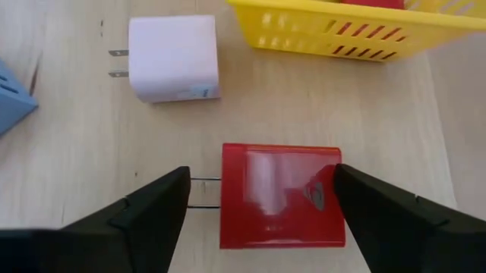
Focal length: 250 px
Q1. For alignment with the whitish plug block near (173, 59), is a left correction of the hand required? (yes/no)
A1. Yes

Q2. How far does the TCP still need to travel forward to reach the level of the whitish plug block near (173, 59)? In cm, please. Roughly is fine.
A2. About 2 cm.

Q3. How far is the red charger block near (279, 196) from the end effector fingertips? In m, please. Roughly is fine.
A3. 0.01 m, roughly.

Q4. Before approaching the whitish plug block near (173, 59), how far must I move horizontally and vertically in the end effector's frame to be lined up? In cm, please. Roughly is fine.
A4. It's 4 cm to the left and 5 cm up in the gripper's frame.

